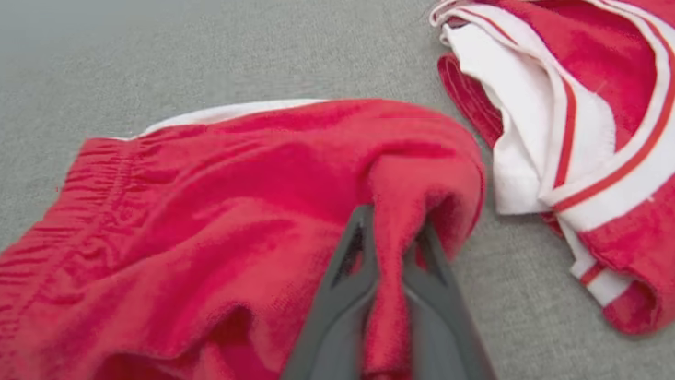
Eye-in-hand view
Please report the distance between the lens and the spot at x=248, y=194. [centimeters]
About 13.0 centimeters from the camera.

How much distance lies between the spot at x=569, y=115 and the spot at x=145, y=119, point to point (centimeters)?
The distance is about 21.1 centimeters.

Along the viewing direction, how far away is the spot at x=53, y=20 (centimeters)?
Roughly 63.2 centimeters.

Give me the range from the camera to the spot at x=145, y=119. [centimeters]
About 25.2 centimeters from the camera.

